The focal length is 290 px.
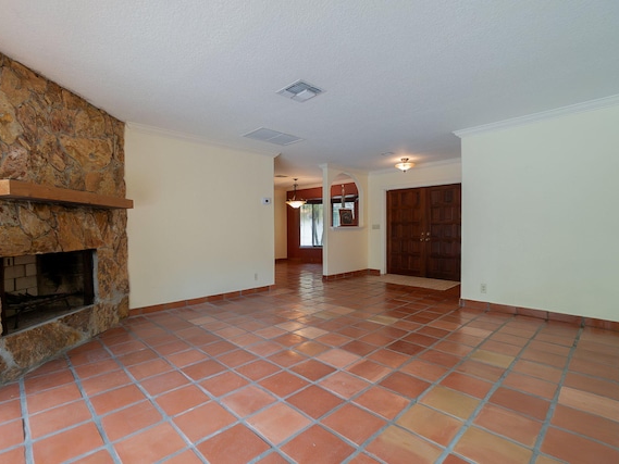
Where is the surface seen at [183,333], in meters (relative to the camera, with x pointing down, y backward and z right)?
(1.12, -3.19, -1.40)

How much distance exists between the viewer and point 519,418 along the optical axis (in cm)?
183

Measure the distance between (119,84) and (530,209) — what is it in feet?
15.9

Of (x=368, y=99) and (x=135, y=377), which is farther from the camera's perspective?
(x=368, y=99)

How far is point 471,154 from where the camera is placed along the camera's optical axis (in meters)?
4.27

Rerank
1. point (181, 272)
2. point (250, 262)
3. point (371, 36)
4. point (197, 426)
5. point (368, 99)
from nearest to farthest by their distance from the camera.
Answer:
1. point (197, 426)
2. point (371, 36)
3. point (368, 99)
4. point (181, 272)
5. point (250, 262)

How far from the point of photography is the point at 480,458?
152 centimetres

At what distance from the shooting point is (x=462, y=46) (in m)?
2.21

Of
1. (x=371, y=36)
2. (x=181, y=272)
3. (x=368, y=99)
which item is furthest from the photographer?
(x=181, y=272)

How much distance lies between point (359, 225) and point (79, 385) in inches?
239

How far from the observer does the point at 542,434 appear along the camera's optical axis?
1708mm

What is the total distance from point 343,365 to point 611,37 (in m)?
3.13

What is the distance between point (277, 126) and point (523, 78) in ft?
8.59

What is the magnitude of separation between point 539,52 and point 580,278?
8.77ft

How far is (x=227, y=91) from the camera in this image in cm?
285

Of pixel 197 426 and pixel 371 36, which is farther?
pixel 371 36

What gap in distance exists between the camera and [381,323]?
3.57 m

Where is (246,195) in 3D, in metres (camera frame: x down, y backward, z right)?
(-0.64, -5.04, -1.10)

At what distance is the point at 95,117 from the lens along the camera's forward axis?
3.15m

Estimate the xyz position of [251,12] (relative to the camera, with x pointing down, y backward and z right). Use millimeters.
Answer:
(-1353, -1795, -359)

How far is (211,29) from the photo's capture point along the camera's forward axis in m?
1.94

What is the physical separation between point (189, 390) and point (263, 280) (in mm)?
3282

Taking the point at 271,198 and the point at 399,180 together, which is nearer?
the point at 271,198
